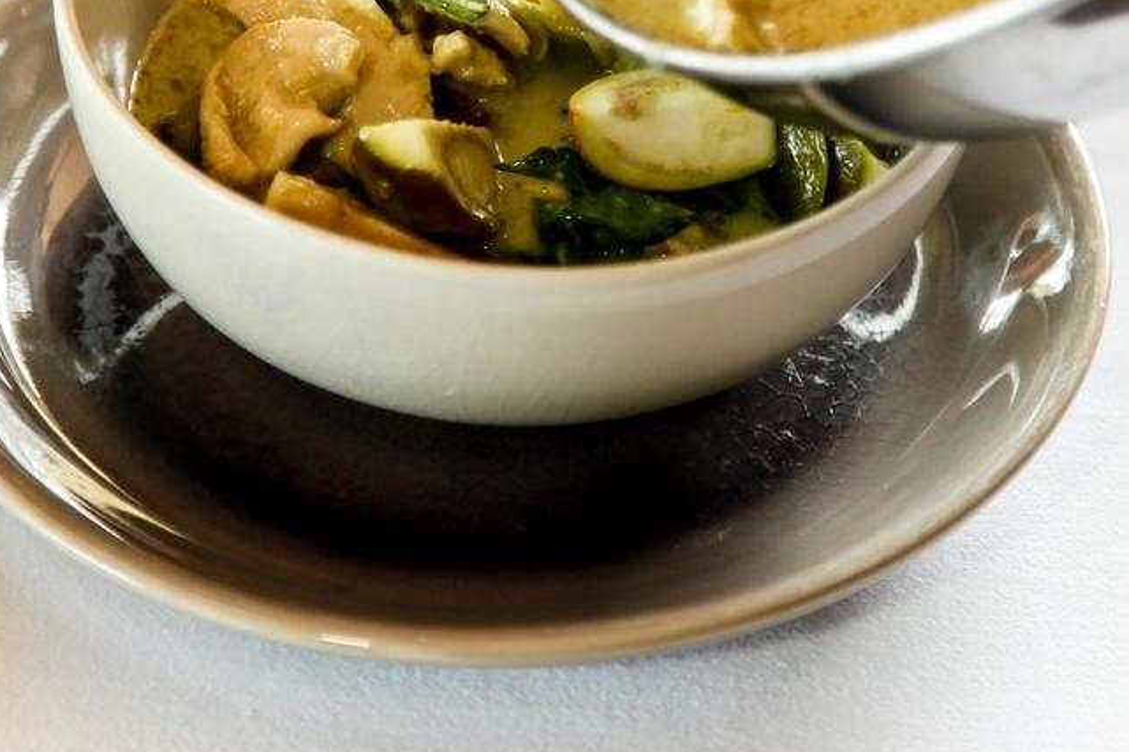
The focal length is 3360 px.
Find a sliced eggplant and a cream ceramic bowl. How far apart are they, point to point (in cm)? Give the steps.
Sliced eggplant: at (668, 131), depth ≈ 53.3 cm
Cream ceramic bowl: at (372, 287), depth ≈ 48.6 cm
Gap across the image ≈ 5.0 cm
Depth gap = 53.3 − 48.6 = 4.7 cm
Distance = √(gap across the image² + depth gap²) = √(5.0² + 4.7²) = 6.9 cm
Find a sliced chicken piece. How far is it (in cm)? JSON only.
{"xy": [347, 11], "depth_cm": 57.0}
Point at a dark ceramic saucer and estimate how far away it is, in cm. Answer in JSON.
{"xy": [414, 488], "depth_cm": 51.1}
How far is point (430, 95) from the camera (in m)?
0.56
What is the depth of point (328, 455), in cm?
51.6
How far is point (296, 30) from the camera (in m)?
0.56
